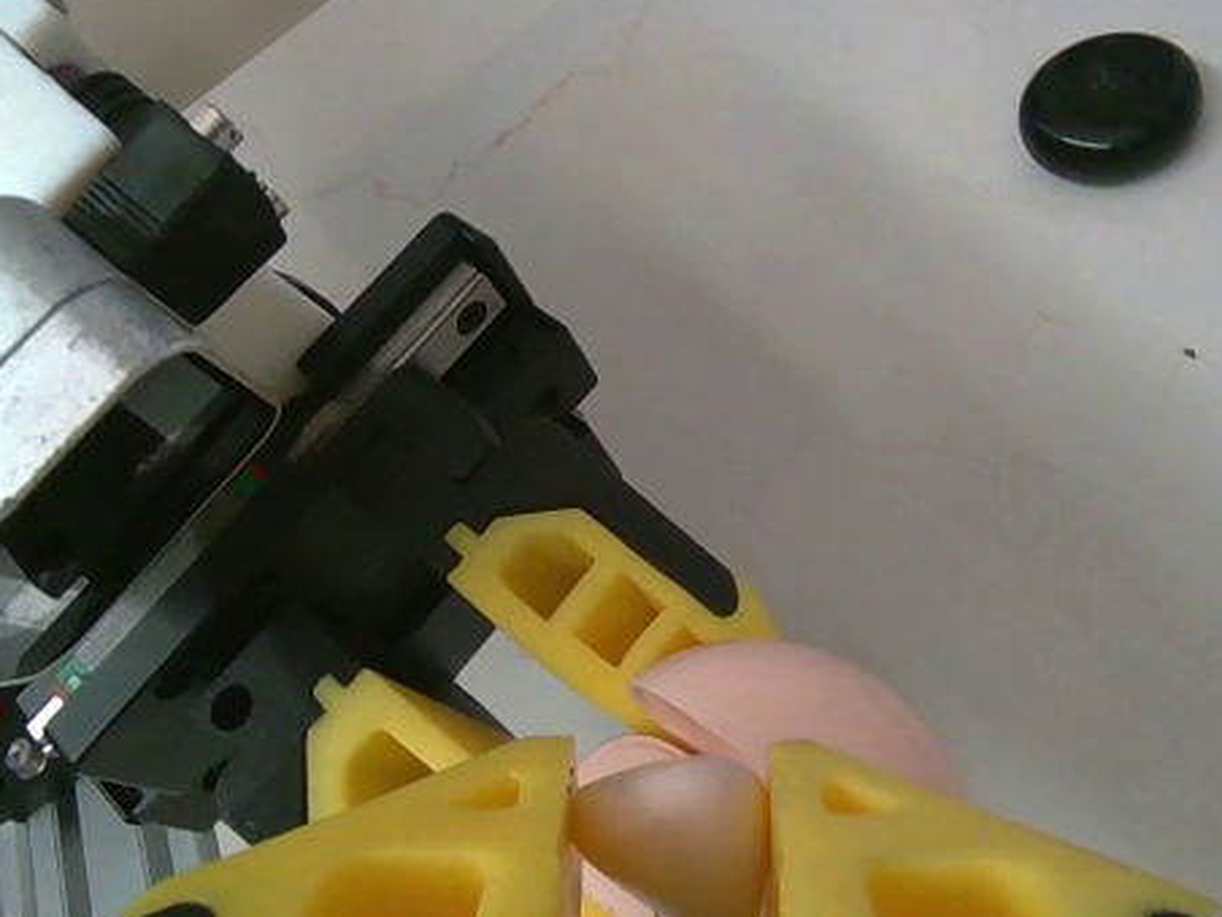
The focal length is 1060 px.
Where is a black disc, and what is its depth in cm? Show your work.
Pixel: (1112, 104)
Endpoints: (1020, 108), (1201, 108)
Size in the image = 1201 - 1020 = 181 px
True size ≈ 4.8 cm
Distance = focal length × true size / size in the image = 1060 × 4.8 / 181 = 28.1 cm
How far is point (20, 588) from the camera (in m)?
0.109
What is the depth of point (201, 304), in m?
0.114
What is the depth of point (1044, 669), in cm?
24.2
